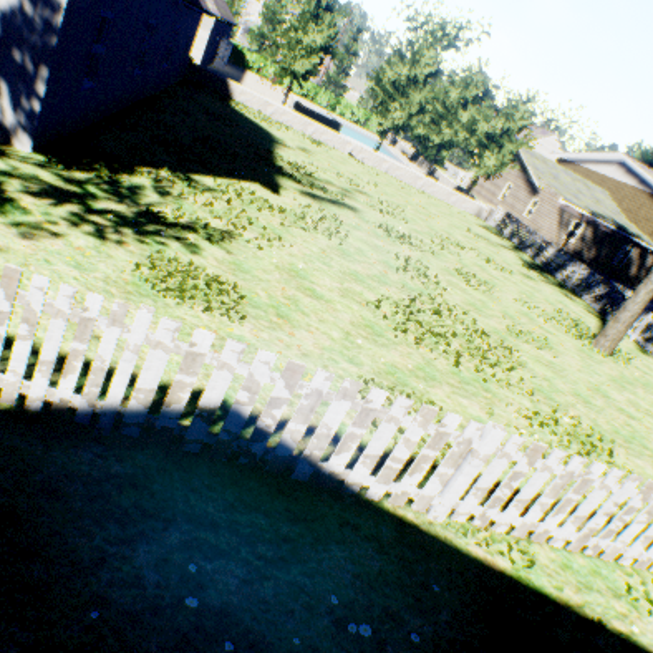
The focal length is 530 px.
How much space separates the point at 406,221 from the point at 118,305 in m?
17.4

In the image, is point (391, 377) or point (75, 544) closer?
point (75, 544)

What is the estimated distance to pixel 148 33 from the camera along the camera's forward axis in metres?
15.7

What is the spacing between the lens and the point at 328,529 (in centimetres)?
497

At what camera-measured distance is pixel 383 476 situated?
17.6ft

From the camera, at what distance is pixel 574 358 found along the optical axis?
561 inches

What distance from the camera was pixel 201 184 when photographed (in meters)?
12.6

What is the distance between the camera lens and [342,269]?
11878mm

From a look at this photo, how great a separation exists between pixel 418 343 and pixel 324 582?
604cm

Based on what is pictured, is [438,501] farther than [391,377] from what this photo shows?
No

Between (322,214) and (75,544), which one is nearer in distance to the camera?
(75,544)

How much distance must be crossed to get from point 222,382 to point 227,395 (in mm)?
1461

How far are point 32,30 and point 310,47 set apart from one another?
2312cm

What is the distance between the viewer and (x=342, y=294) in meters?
10.5

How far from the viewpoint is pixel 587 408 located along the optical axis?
1119 cm

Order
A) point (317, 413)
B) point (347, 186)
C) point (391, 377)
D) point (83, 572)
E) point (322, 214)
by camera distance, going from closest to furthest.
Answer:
point (83, 572)
point (317, 413)
point (391, 377)
point (322, 214)
point (347, 186)

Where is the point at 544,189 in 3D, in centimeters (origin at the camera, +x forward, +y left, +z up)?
(3944, -1664, 1041)

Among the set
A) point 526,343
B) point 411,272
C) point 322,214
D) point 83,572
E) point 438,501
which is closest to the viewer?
point 83,572

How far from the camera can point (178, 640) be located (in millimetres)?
3555

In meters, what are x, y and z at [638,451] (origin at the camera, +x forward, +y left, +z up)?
(10.33, -6.20, -2.47)

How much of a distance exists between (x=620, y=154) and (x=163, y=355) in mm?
53164

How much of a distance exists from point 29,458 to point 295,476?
2290 mm

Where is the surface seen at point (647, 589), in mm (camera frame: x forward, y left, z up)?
(6281, -3847, -3133)
